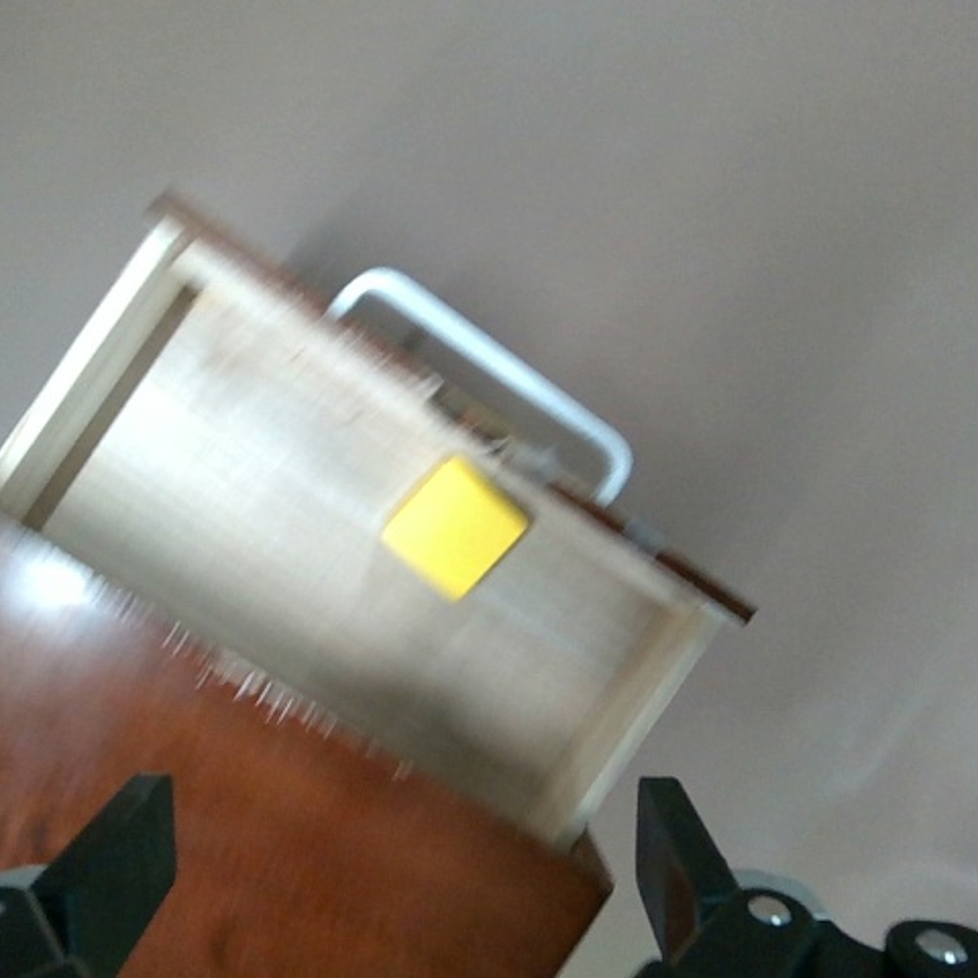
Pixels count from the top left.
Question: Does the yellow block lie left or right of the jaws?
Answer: right

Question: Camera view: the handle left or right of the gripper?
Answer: right

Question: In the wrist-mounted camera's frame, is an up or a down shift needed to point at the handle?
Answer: up

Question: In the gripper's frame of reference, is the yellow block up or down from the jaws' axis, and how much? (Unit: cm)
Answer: 3.1 up

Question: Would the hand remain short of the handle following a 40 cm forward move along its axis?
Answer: No

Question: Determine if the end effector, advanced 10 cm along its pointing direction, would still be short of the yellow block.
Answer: Yes

